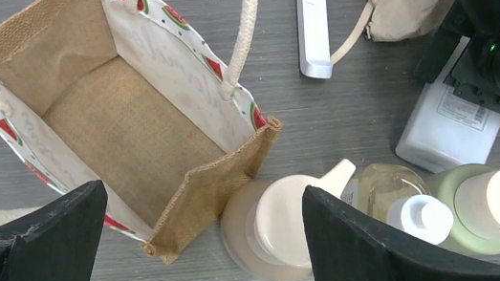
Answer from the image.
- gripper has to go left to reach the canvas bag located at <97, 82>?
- yes
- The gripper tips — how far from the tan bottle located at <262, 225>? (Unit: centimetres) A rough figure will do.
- 6 cm
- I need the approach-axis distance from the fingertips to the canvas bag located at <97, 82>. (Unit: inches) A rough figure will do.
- 10 in
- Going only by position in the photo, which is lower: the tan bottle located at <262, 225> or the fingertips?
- the tan bottle located at <262, 225>
